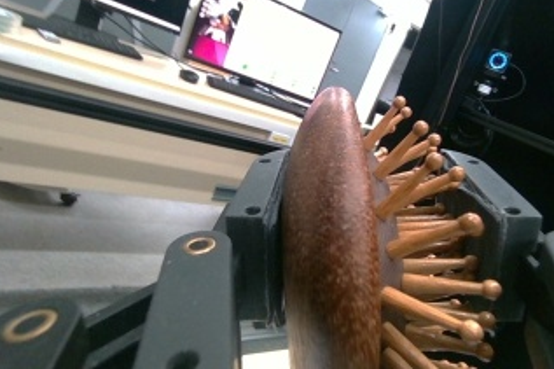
[INFO] true length of the monitor near <256, 39> (feet): 2.0
[INFO] width across the monitor near <256, 39> (feet): 1.1
